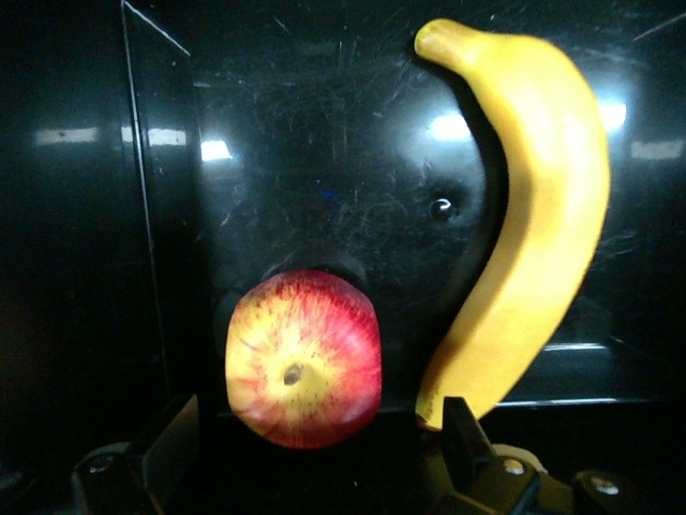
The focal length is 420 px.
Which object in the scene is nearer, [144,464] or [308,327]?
[144,464]

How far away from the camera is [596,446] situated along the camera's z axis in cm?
19.3

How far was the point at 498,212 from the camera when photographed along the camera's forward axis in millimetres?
209

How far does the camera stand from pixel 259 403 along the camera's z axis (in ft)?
0.510

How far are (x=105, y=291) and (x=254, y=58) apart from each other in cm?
12.6

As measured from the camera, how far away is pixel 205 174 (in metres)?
0.205

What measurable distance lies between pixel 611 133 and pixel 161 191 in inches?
8.82

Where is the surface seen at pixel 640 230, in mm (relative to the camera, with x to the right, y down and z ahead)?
(151, -16, 211)

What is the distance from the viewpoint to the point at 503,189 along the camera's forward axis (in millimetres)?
207

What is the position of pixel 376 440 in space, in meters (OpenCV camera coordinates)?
(0.015, 0.089, 0.206)

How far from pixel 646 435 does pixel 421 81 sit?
0.203 metres

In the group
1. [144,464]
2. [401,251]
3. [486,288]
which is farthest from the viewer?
[401,251]

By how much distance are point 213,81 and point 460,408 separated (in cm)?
17.9

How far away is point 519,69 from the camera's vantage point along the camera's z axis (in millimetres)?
169

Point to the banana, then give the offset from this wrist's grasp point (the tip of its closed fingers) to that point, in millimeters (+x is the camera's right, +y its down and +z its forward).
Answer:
(536, 215), offset (89, -82, 7)

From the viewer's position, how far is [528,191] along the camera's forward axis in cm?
17.4

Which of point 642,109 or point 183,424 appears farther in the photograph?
point 642,109

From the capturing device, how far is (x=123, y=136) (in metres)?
0.191

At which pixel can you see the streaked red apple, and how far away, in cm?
(302, 359), 15.2 cm

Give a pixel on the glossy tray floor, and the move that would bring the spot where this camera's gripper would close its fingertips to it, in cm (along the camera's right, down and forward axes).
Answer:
(323,161), offset (-0.1, -11.2, 4.0)
